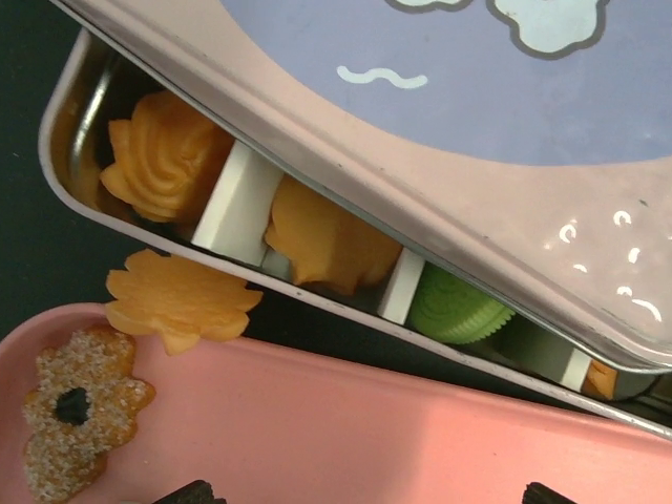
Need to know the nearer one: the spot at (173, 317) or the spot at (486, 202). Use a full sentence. Comparing the spot at (173, 317) and the spot at (486, 202), the smaller distance from the camera belongs to the spot at (486, 202).
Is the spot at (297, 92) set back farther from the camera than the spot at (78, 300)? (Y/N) N.
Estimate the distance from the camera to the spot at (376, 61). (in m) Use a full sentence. The spot at (376, 61) lies at roughly 0.086 m from the camera.
